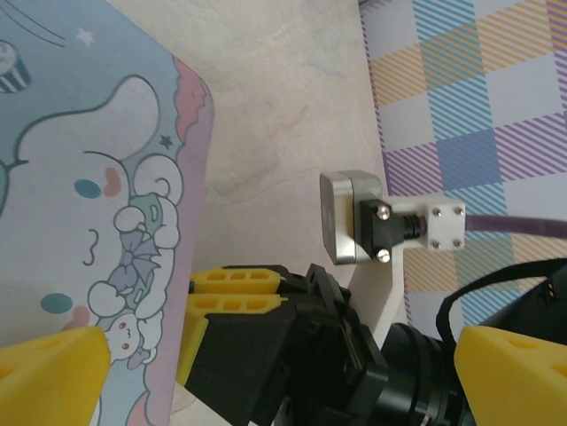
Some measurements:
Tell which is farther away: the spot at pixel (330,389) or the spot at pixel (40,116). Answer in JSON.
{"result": "spot at pixel (330,389)"}
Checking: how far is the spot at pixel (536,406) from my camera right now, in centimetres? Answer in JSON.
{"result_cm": 6.6}
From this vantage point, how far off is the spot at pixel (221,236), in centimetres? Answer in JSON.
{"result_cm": 25.6}
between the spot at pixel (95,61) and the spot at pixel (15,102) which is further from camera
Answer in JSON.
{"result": "spot at pixel (95,61)"}
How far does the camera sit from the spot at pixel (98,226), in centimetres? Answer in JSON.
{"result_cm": 10.8}
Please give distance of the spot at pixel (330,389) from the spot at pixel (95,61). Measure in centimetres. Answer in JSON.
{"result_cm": 15.2}
